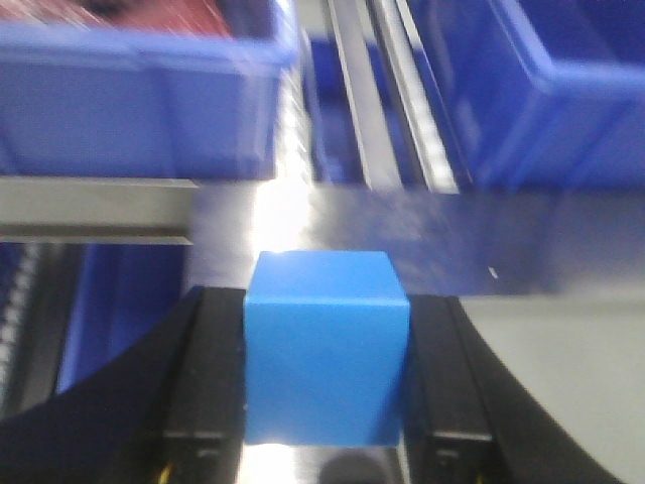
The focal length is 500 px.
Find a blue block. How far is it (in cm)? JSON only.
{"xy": [328, 313], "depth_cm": 10.1}
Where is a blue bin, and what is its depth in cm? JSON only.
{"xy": [99, 101], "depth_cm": 38.5}
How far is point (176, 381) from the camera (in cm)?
8.7
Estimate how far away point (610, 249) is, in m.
0.459
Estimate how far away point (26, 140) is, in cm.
41.3
